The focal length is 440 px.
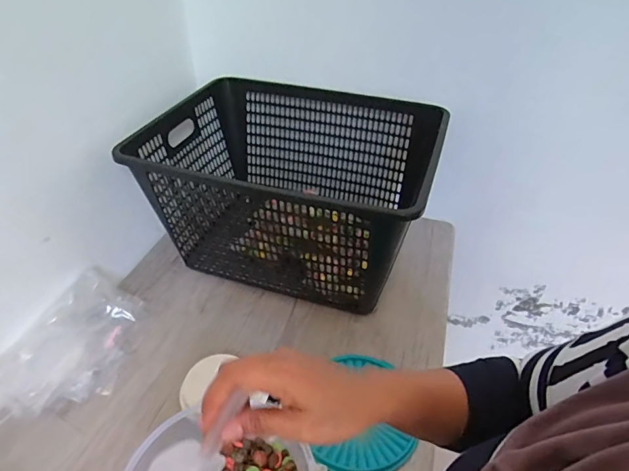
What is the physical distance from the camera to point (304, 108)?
1.026 metres

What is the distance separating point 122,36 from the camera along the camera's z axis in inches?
42.00

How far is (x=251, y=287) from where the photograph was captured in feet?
3.065

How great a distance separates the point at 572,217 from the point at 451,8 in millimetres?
655

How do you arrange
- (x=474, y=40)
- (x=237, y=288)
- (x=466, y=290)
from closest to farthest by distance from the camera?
(x=474, y=40), (x=237, y=288), (x=466, y=290)

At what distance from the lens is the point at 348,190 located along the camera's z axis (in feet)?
3.647

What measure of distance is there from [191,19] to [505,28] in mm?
689

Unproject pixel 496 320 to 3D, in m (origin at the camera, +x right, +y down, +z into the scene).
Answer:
(0.553, 0.260, 1.333)

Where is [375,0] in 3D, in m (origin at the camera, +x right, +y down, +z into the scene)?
(0.105, -0.406, 0.758)

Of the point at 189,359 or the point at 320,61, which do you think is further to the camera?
the point at 320,61

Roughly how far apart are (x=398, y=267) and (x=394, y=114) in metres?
0.342

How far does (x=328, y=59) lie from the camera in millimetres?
1056

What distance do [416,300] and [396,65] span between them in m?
0.521

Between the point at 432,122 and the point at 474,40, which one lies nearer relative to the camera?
the point at 474,40

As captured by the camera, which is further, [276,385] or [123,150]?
[123,150]

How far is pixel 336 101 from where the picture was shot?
100.2 centimetres

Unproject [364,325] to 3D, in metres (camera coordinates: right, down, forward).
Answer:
(0.099, 0.179, 0.869)

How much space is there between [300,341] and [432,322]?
271 millimetres

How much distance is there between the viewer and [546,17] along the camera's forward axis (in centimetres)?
57.4

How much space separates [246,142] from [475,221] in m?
0.640

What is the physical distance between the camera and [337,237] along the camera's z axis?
729 millimetres

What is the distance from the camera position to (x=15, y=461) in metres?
0.659

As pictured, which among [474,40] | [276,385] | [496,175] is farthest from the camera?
[496,175]
